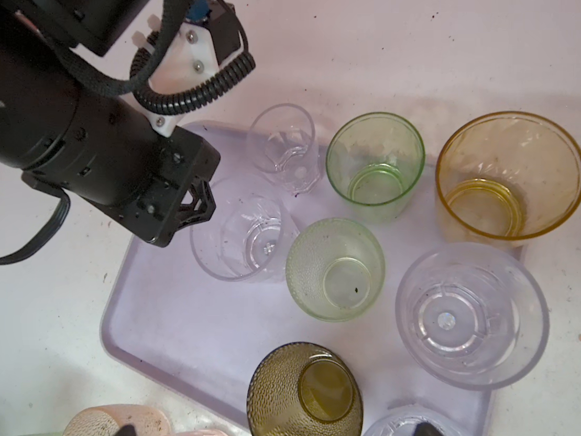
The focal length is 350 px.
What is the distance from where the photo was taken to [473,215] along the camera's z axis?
318 millimetres

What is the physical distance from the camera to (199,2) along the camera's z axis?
221 millimetres

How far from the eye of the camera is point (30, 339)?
41.7 centimetres

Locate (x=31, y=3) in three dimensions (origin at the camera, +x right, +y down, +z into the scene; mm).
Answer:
(-92, -71, 125)

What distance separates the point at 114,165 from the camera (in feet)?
0.609

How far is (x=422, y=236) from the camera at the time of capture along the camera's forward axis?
0.327m

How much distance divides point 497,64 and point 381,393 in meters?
0.309

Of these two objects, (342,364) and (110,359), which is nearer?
(342,364)

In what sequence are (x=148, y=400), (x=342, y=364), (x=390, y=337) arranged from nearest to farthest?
1. (x=342, y=364)
2. (x=390, y=337)
3. (x=148, y=400)

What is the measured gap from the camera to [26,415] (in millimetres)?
387

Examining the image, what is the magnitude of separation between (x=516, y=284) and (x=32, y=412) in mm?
507

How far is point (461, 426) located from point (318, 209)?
0.691 ft

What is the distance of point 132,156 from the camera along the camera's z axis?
0.635 feet

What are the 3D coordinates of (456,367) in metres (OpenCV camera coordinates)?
(0.133, 0.114, 0.287)

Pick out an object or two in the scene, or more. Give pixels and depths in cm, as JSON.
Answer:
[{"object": "dark olive-brown tumbler", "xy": [294, 420], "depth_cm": 27.7}, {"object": "flat lavender tray", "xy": [168, 320], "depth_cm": 37.0}, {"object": "amber tumbler", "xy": [550, 189], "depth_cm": 26.0}]

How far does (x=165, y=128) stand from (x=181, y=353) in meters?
0.238

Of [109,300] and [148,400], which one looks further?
[109,300]

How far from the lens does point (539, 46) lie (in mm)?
354
